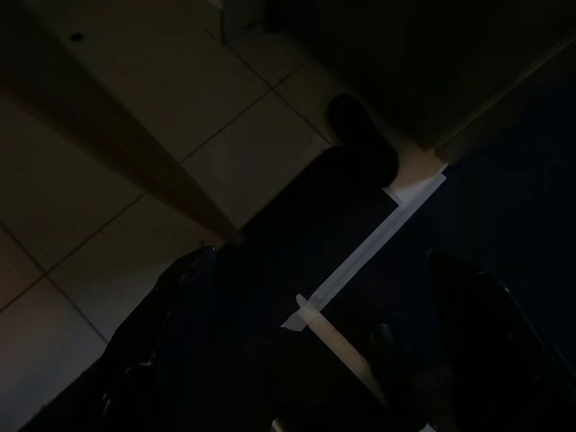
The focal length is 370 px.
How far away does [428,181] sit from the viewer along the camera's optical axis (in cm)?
78.5

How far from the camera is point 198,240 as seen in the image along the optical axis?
2.261 ft

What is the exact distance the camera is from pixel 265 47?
0.839m

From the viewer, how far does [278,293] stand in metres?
0.679

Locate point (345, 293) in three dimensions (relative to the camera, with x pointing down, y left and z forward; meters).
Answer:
(0.152, -0.102, 0.694)

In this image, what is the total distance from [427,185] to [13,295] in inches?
32.34

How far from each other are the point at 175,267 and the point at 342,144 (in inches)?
28.04

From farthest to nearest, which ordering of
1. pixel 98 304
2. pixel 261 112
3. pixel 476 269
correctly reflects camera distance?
1. pixel 261 112
2. pixel 98 304
3. pixel 476 269

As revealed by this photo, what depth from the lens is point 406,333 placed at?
0.689 m

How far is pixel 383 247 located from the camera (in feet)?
2.388

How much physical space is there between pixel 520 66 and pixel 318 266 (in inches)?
18.11

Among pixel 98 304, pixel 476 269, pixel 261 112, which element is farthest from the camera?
pixel 261 112

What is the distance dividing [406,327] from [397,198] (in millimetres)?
257

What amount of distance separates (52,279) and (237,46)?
0.613 metres

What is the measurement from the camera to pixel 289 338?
66.1cm

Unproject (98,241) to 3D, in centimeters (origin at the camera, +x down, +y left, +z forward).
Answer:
(5.3, 36.0, 68.0)

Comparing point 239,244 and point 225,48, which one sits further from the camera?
point 225,48

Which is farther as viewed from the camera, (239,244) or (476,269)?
(239,244)

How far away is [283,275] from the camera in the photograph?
68.9cm

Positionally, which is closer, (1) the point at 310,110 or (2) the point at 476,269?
(2) the point at 476,269

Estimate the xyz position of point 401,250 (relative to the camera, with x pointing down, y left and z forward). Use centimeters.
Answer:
(7.4, -22.1, 73.1)

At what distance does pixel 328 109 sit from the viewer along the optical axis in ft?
2.579

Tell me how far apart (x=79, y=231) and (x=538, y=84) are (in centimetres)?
81.2
